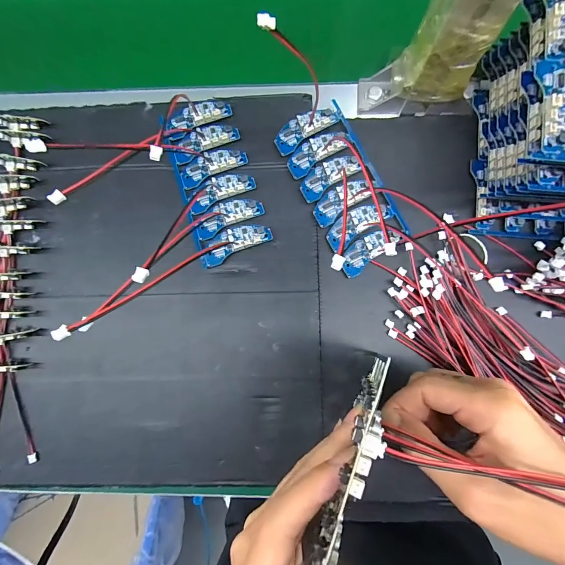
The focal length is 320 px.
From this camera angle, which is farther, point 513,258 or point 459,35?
point 513,258

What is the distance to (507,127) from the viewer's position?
0.260m

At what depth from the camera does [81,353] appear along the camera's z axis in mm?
297

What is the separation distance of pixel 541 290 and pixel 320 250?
0.645 ft

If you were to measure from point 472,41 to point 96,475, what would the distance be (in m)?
0.457

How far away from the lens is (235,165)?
11.81 inches

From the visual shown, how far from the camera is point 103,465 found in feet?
0.921

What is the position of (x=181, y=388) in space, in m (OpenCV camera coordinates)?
(-0.092, 0.096, 0.286)

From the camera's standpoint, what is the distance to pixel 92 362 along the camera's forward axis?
0.971 ft

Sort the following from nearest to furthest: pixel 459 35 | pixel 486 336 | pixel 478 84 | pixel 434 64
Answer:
pixel 459 35
pixel 434 64
pixel 486 336
pixel 478 84

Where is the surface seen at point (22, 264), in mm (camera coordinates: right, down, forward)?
(-249, -18, 303)

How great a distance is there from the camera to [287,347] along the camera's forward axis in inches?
11.28

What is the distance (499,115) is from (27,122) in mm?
440

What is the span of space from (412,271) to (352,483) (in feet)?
0.653

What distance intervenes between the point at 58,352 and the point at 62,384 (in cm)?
3.0

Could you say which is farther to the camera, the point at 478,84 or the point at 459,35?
the point at 478,84

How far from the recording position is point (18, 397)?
289 millimetres

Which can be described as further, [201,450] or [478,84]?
[478,84]

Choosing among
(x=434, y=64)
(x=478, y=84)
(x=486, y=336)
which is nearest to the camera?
(x=434, y=64)

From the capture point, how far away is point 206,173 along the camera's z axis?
302 millimetres

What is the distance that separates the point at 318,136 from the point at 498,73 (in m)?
0.163

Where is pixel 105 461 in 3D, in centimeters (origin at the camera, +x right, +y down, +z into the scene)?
(-15.7, 15.9, 28.1)

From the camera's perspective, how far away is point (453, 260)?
11.11 inches
